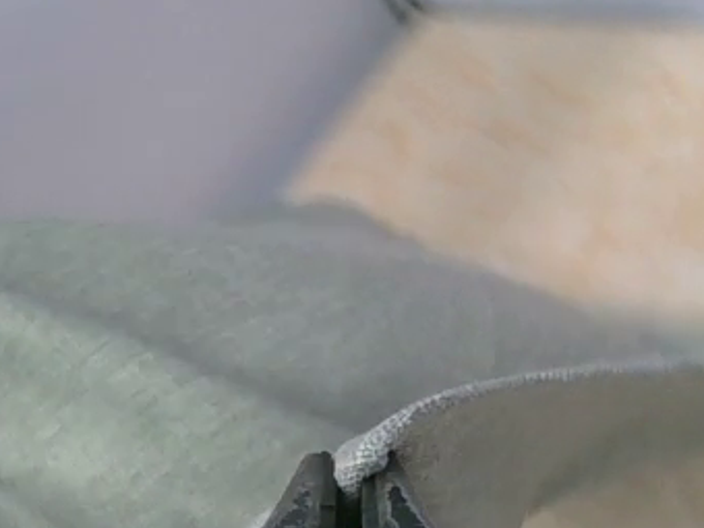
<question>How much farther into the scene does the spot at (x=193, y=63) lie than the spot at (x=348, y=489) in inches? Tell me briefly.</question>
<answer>By about 30.1 inches.</answer>
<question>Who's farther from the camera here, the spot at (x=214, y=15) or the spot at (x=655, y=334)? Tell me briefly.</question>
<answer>the spot at (x=214, y=15)</answer>
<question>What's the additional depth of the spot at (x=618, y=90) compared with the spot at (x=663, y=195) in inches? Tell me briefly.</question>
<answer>3.9 inches.</answer>
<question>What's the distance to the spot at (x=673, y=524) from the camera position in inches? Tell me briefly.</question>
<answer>Maybe 19.5 inches.</answer>
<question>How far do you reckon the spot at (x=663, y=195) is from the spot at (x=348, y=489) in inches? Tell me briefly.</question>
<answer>Roughly 23.1 inches.</answer>
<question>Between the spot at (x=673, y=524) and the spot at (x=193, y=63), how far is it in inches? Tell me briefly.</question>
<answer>approx 24.4 inches</answer>
